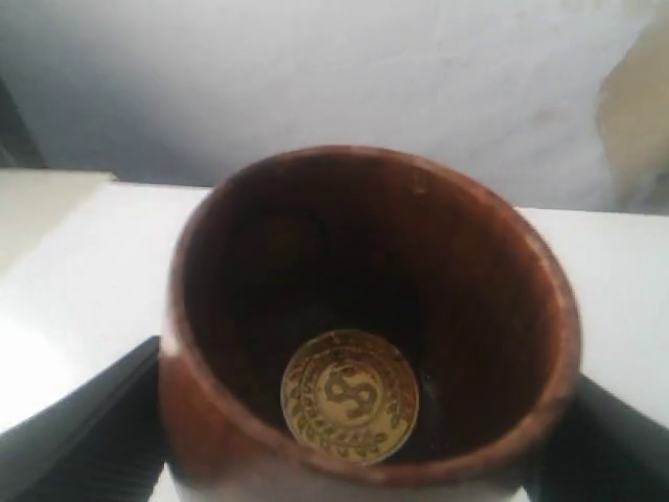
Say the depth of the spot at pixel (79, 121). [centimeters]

82.6

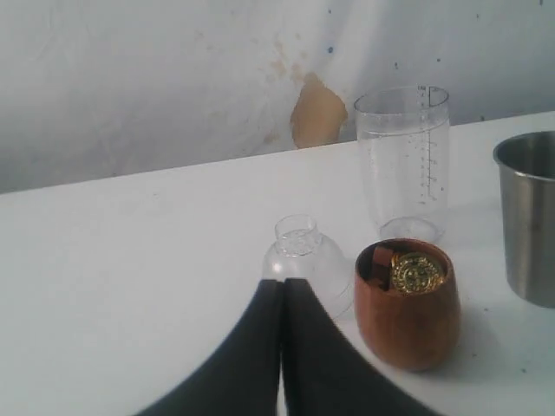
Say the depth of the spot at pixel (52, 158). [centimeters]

94.7

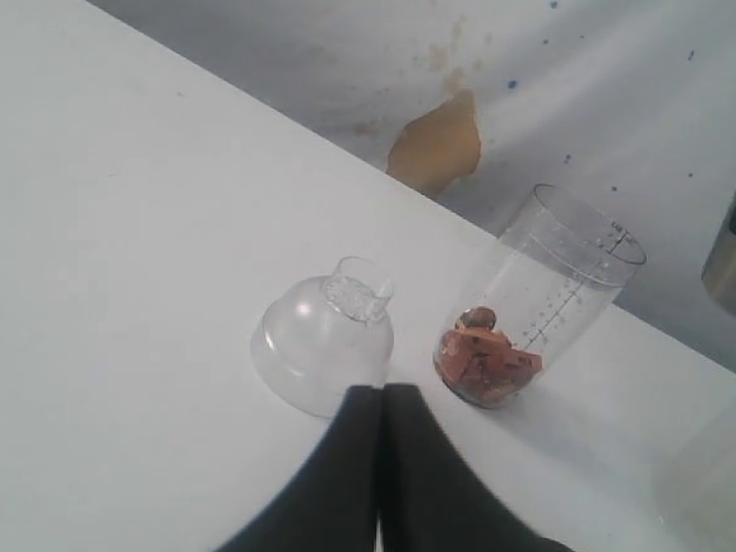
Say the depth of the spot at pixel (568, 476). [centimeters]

44.9

